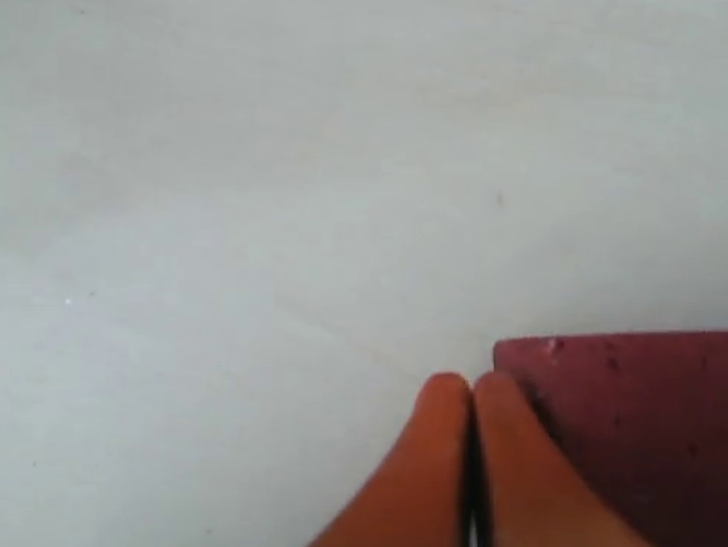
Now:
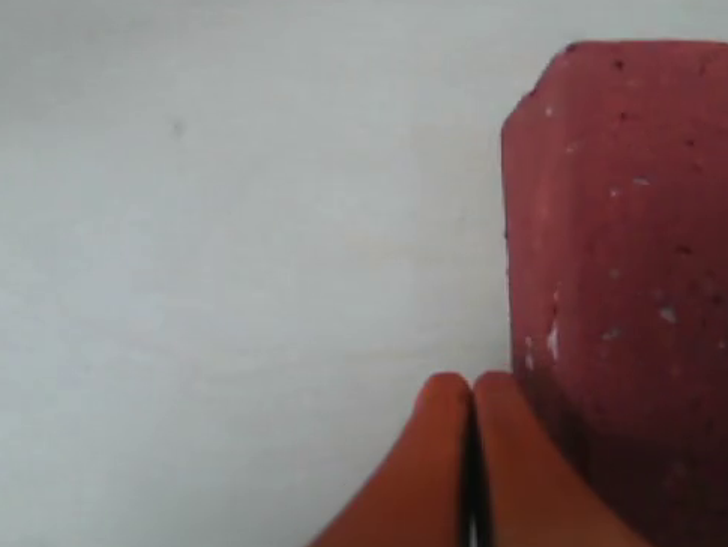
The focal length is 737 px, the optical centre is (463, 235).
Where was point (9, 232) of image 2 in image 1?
[333, 282]
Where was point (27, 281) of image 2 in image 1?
[343, 331]
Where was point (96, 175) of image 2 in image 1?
[414, 239]
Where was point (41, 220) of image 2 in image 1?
[361, 274]
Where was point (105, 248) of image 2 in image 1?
[414, 309]
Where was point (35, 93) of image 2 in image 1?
[368, 156]
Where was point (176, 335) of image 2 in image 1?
hidden
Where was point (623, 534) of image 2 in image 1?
on the gripper
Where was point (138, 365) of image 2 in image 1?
hidden
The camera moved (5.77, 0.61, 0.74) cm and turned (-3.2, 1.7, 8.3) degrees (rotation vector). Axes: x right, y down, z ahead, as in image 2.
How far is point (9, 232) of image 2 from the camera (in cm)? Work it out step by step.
Same point in image 1: (333, 282)
Lens distortion: small
Without the rotation = (333, 282) rotated by (3.2, -1.7, -8.3) degrees = (316, 261)
Disparity in x = 316 - 9 = 307 px
Pixels from centre = 316 - 463 = -147 px
Depth = (focal length * move right - pixels from centre * move ahead) / disparity = (737 * 5.77 - (-147) * 0.74) / 307 = (4252.49 - (-108.78)) / 307 = 4361.27 / 307 = 14.2 cm
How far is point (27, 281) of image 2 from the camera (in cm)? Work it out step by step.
Same point in image 1: (343, 331)
Lens distortion: small
Without the rotation = (343, 331) rotated by (3.2, -1.7, -8.3) degrees = (334, 308)
Disparity in x = 334 - 27 = 307 px
Pixels from centre = 334 - 463 = -129 px
Depth = (focal length * move right - pixels from centre * move ahead) / disparity = (737 * 5.77 - (-129) * 0.74) / 307 = (4252.49 - (-95.46)) / 307 = 4347.95 / 307 = 14.2 cm
